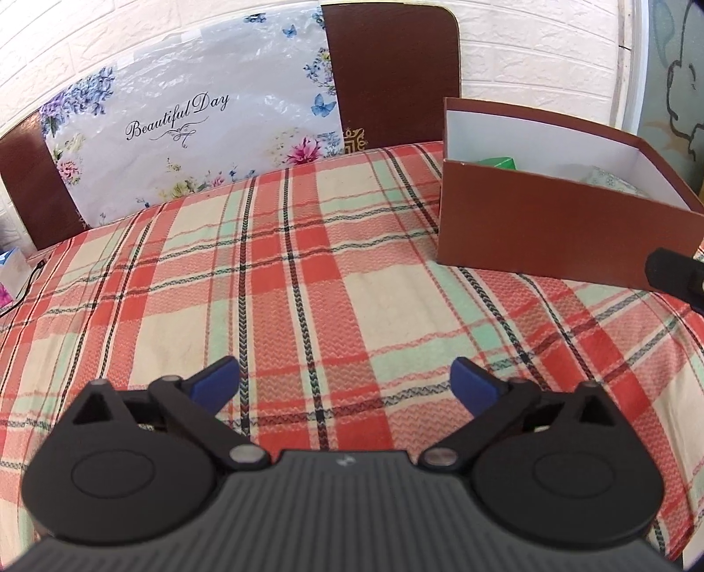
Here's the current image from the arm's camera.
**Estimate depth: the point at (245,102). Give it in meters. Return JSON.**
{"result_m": 0.390}

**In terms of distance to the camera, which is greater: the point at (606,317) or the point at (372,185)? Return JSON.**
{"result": "point at (372,185)"}

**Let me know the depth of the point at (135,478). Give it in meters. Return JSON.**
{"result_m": 0.046}

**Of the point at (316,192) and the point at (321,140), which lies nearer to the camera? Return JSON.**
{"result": "point at (316,192)"}

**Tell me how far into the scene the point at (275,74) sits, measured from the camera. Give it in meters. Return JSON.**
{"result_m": 0.374}

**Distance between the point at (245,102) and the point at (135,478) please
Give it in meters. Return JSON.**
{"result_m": 0.458}

